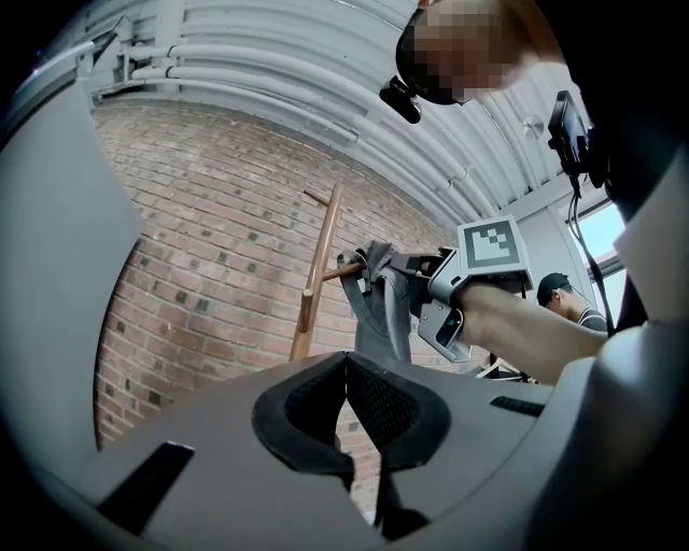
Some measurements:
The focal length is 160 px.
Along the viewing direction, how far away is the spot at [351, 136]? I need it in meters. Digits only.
0.908
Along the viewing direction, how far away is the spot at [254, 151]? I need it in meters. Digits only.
0.684
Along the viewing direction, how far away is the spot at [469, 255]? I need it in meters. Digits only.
0.137
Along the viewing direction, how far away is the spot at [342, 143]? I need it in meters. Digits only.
1.025
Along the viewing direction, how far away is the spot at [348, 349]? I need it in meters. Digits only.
0.608
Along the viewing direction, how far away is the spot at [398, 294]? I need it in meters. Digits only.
0.225
